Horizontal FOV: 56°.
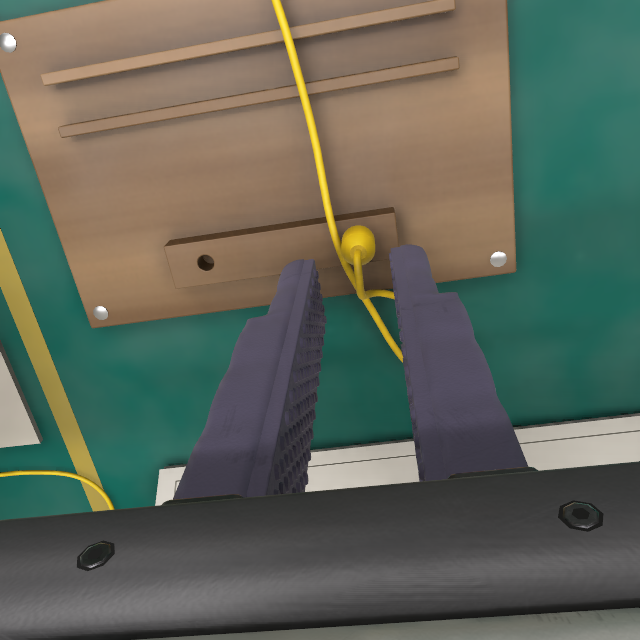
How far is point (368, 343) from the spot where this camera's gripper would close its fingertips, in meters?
0.058

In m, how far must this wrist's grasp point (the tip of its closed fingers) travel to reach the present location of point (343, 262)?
0.023

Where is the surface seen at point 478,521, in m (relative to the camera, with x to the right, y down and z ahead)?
(0.018, 0.023, 0.070)

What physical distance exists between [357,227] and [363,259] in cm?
1.4

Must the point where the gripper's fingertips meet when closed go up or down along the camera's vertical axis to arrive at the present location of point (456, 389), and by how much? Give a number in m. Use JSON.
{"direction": "down", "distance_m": 0.025}

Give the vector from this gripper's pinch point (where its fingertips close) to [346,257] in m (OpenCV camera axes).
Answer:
(-0.003, -0.011, 0.011)

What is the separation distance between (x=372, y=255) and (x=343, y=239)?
1.2 centimetres

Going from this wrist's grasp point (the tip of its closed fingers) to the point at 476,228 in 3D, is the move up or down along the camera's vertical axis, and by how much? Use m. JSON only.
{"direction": "up", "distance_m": 0.023}

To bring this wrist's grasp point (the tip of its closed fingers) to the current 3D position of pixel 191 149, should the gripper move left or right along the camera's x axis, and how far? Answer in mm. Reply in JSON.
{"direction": "left", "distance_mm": 61}

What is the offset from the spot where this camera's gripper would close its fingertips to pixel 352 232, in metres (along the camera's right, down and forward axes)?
(-0.001, -0.020, 0.011)

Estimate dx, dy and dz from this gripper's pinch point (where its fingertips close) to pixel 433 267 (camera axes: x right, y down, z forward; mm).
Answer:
(32, -9, 32)

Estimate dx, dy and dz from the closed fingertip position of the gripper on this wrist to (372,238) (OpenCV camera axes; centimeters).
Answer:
(0.6, -1.8, 1.1)

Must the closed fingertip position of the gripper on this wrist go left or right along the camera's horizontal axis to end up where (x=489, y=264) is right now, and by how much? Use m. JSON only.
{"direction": "right", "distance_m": 0.054}

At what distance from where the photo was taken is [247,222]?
0.236m

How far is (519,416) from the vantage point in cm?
27.1

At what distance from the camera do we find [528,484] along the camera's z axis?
0.243 ft

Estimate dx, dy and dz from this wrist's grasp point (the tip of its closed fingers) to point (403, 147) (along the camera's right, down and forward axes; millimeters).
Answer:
(18, -51, 13)

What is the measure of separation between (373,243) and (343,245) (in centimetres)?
1.1

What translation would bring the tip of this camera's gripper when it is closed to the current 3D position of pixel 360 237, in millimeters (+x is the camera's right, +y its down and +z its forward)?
(2, -18, 8)

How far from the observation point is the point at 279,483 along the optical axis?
0.355ft
